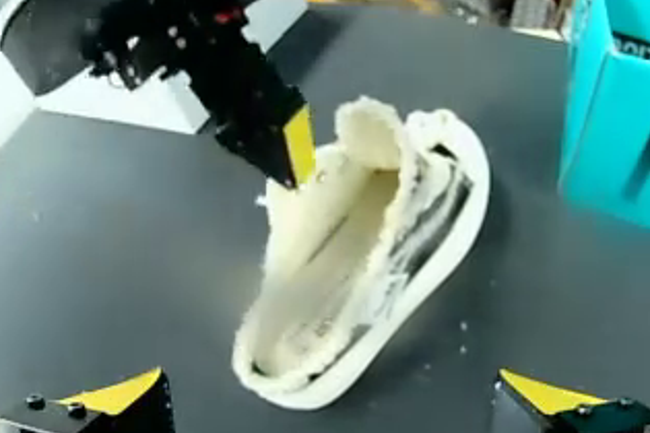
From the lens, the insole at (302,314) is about 29cm away.
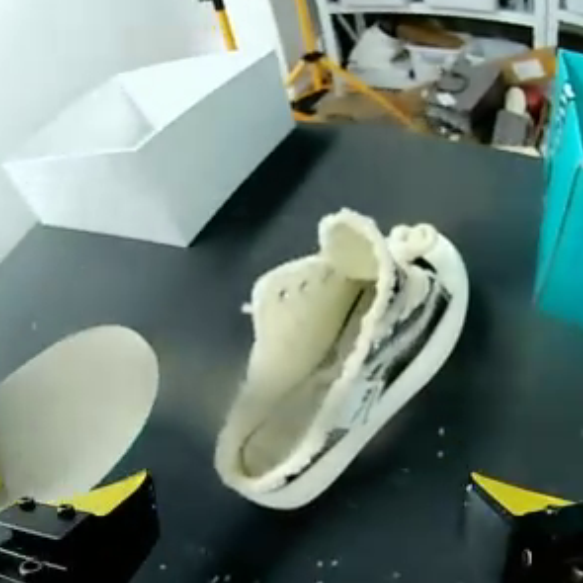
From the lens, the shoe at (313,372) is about 30cm away.
